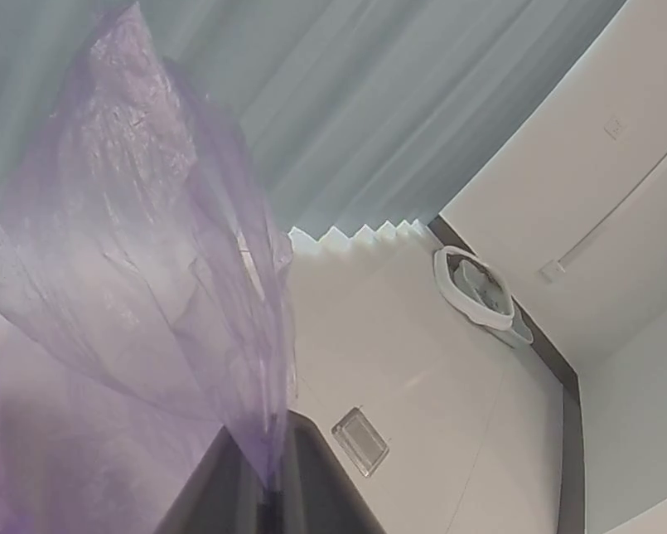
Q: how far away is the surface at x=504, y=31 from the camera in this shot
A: 89cm
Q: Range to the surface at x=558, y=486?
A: 126cm
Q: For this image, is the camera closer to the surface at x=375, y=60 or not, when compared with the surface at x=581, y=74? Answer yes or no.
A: Yes
